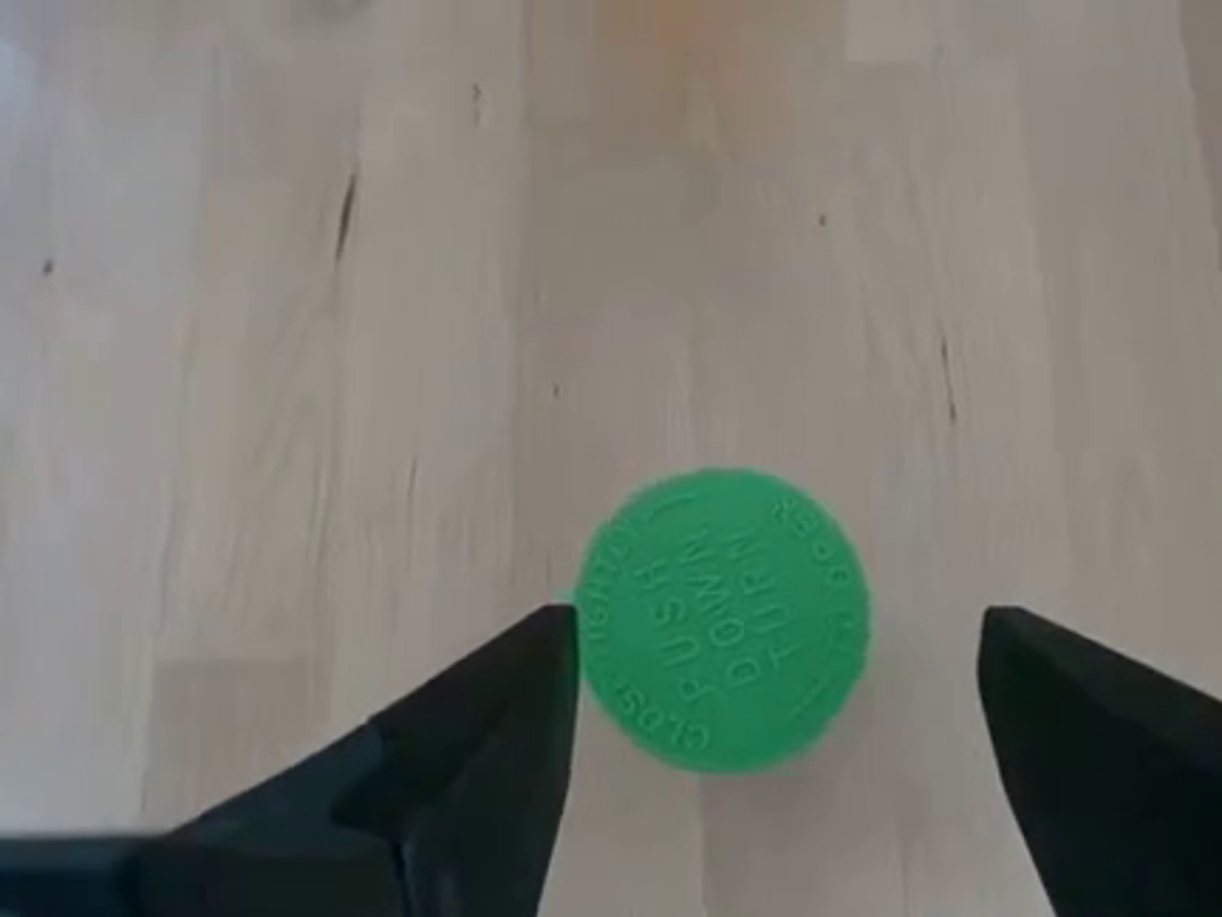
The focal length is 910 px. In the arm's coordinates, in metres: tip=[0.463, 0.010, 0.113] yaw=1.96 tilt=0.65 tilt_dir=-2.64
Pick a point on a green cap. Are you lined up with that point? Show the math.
Green cap: at (719, 598)
Where the gripper would land if it went straight down: (782, 671)
Offset right in the picture ≈ -0.009 m
Offset up in the picture ≈ 0.010 m
Picture right, in the arm's axes = (cos(yaw), sin(yaw)) = (cos(1.96), sin(1.96)) = (-0.379, 0.925)
Picture up, in the arm's axes = (-sin(yaw), cos(yaw)) = (-0.925, -0.379)
Move = offset right * picture right + offset up * picture up = -0.009 * (-0.379, 0.925) + 0.010 * (-0.925, -0.379) = (-0.006, -0.012) m
New position = tip + move = (0.463, 0.010) + (-0.006, -0.012) = (0.457, -0.002) m
Distance to move = sqrt((-0.006)^2 + (-0.012)^2) = 0.013 m
Lined up (within 0.02 m)? 0.013 < 0.02, so yes
